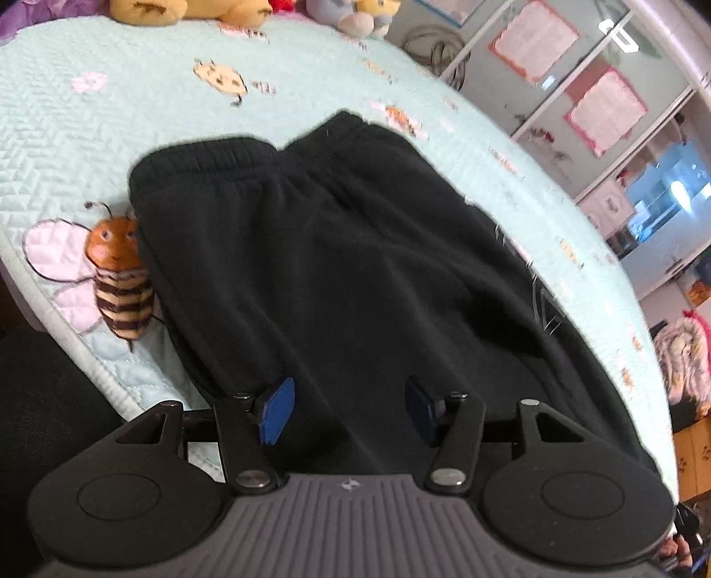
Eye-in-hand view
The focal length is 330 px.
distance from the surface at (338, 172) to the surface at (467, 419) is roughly 27 centimeters
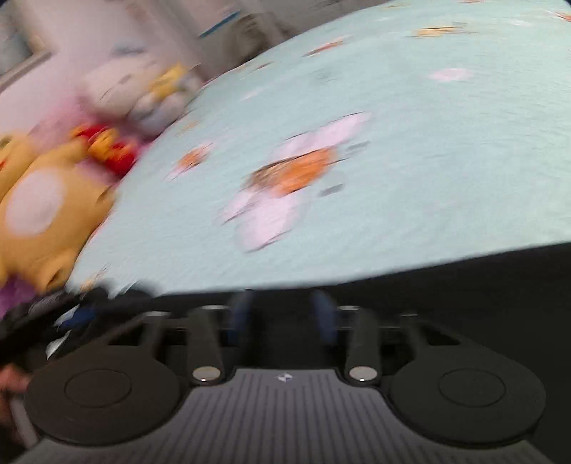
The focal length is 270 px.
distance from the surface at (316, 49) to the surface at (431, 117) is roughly 53 centimeters
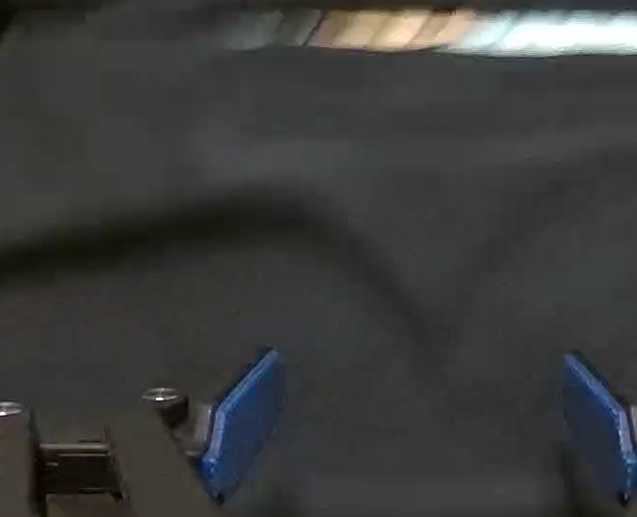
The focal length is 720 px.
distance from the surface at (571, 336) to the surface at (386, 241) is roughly 7 centimeters
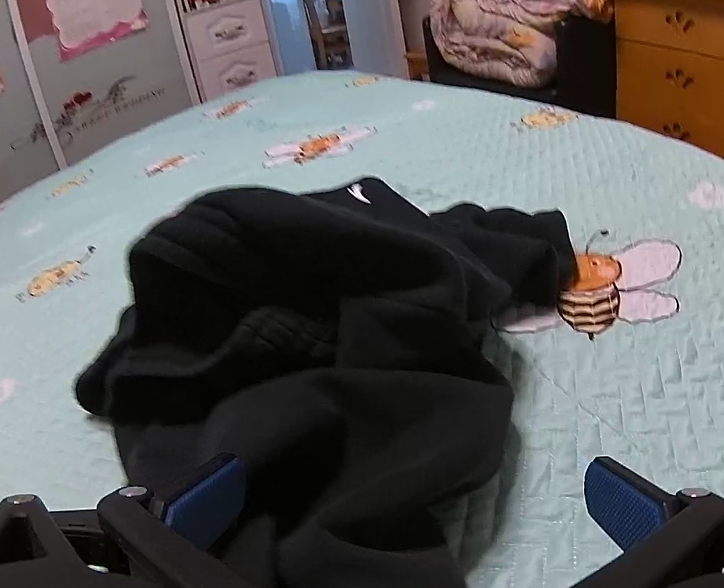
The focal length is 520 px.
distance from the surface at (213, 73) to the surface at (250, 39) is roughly 24 centimeters
